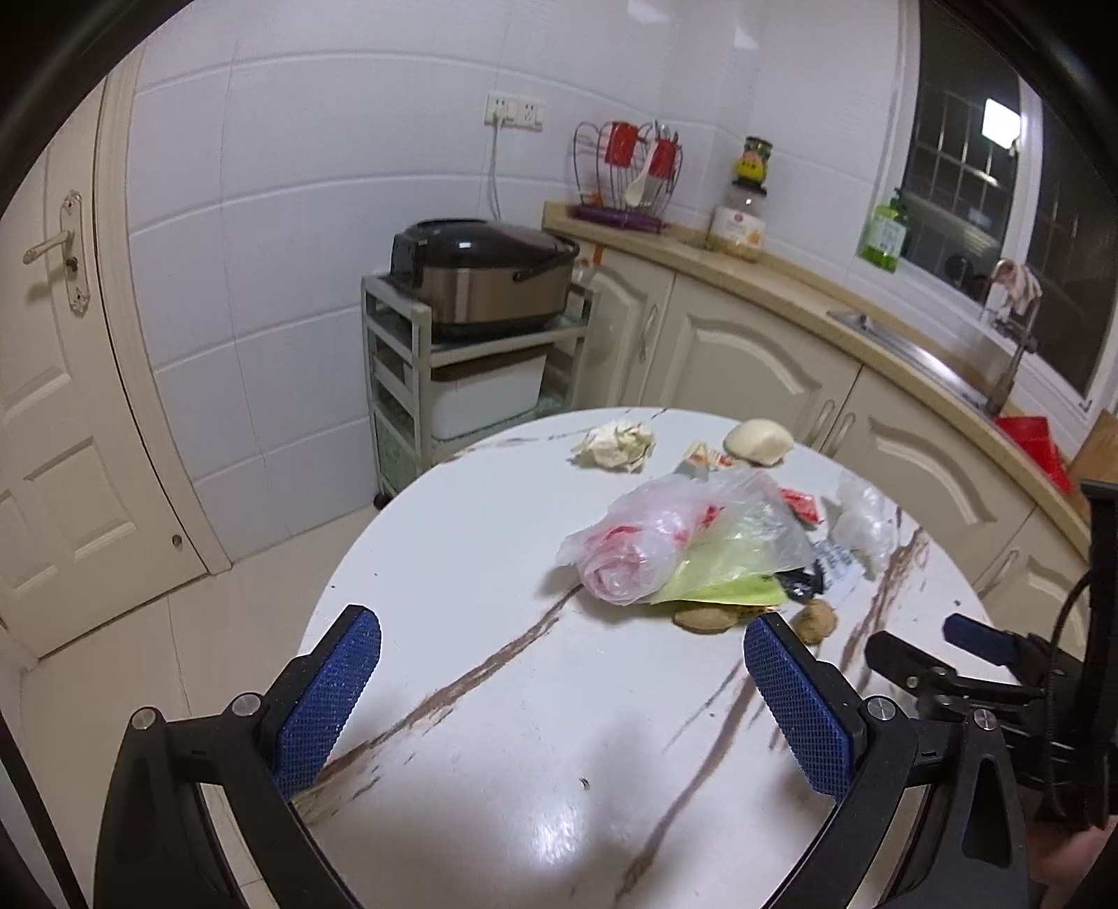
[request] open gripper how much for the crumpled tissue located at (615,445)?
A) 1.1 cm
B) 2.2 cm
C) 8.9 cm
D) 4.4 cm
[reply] D) 4.4 cm
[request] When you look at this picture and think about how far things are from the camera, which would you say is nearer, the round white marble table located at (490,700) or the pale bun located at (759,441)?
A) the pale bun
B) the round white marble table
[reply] B) the round white marble table
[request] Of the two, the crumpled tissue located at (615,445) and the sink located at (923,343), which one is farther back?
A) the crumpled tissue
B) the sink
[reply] B) the sink
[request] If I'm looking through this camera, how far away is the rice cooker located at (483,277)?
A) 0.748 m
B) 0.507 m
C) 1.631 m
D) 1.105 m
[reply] A) 0.748 m
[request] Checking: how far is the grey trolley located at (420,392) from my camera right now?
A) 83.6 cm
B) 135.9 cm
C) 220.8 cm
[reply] A) 83.6 cm
